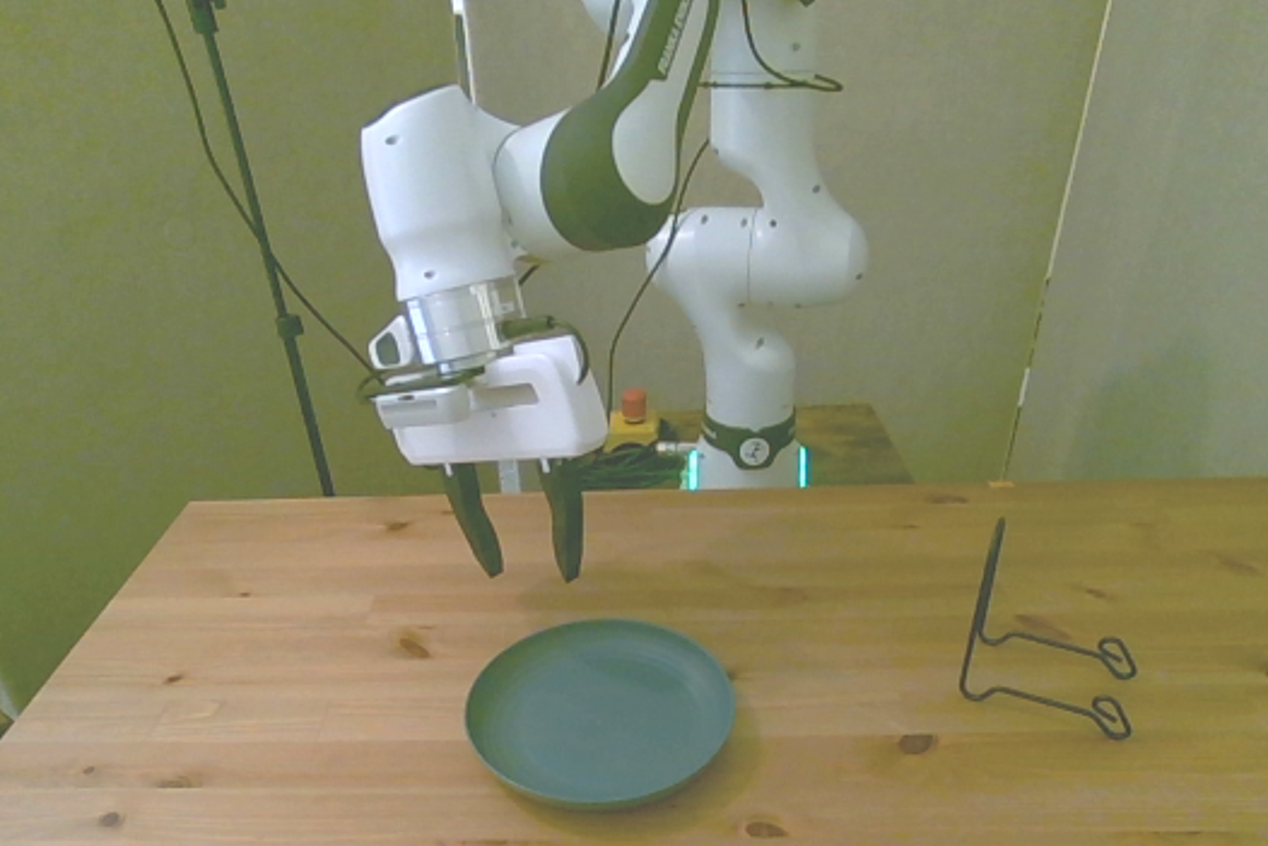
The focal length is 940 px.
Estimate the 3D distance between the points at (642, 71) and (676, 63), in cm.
3.9
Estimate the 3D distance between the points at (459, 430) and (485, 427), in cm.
3.0
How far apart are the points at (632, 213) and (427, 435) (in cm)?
23.3
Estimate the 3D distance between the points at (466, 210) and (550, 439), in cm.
16.1
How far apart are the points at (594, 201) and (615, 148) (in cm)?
3.5
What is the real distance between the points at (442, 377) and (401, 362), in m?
0.040
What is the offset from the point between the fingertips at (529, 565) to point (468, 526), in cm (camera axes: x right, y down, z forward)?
-4.9, -3.1, 1.1
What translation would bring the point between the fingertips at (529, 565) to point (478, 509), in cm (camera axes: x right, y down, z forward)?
-4.1, -4.4, 1.0
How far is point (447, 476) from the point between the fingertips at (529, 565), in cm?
9.7
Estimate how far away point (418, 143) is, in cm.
60.7
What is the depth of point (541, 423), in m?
0.649
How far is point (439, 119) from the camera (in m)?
0.611
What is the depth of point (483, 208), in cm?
63.5
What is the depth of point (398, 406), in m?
0.739
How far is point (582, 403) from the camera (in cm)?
63.7
